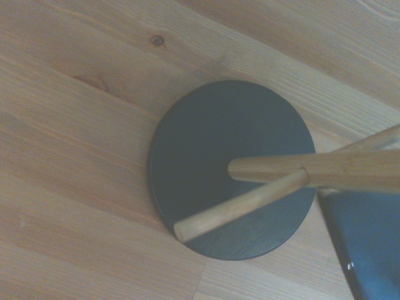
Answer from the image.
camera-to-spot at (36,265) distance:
29.6 cm.
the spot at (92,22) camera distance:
32.2 cm.
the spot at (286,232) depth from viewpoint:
33.3 cm.
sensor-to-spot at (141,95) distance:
32.7 cm.
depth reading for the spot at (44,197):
30.1 cm.
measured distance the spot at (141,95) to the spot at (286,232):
17.4 cm.
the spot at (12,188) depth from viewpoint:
29.6 cm.
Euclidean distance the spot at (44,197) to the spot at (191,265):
13.4 cm.
